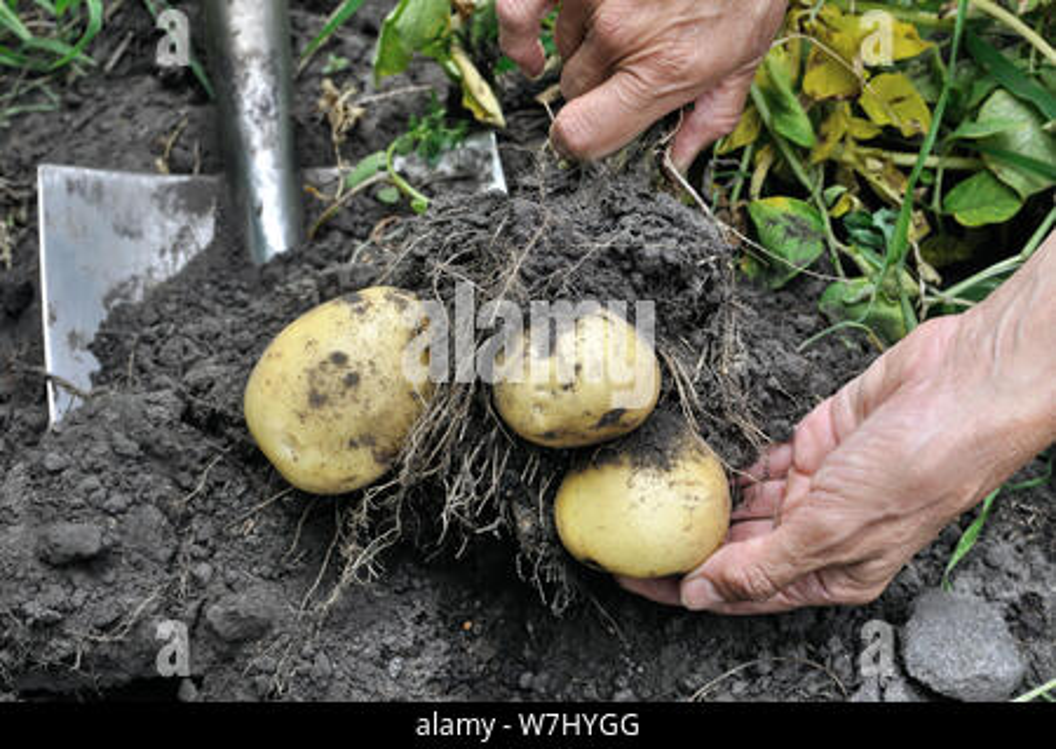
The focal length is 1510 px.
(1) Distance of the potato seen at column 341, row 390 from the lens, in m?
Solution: 0.630
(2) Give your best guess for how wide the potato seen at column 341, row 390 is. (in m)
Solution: 0.069
